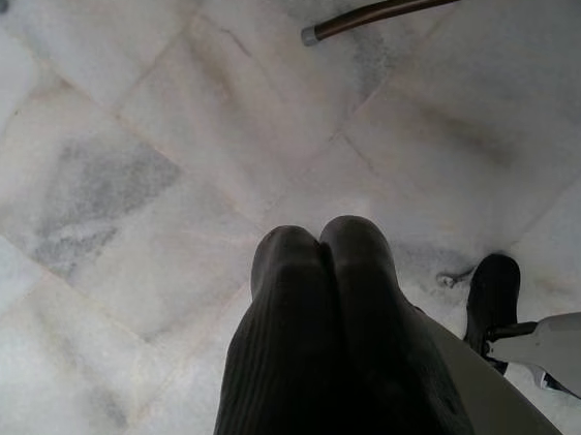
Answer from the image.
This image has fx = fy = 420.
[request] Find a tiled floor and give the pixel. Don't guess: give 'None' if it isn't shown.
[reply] x=112, y=123
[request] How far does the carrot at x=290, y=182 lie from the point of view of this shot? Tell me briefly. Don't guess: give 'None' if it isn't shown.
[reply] None
